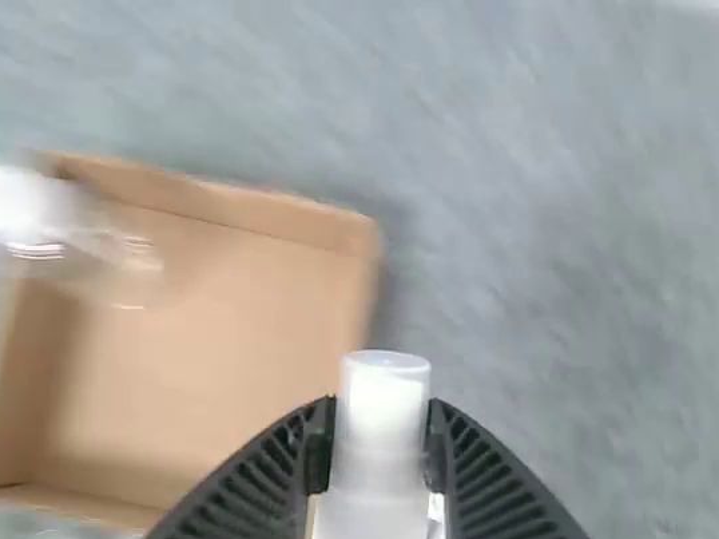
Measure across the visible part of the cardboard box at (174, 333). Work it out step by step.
True size ≈ 17.7 cm
Opposite edges: (134, 526), (206, 182)
Apparent size = √((206 - 134)² + (526 - 182)²) = 351 px
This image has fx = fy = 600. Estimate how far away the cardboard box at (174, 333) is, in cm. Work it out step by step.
Distance from the camera = focal length · true size / apparent size = 600 · 17.7 / 351 = 30.3 cm
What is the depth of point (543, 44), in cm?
41.3
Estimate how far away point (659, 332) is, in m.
0.387
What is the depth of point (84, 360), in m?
0.333
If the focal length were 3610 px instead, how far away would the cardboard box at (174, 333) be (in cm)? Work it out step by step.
Distance from the camera = focal length · true size / apparent size = 3610 · 17.7 / 351 = 182.0 cm
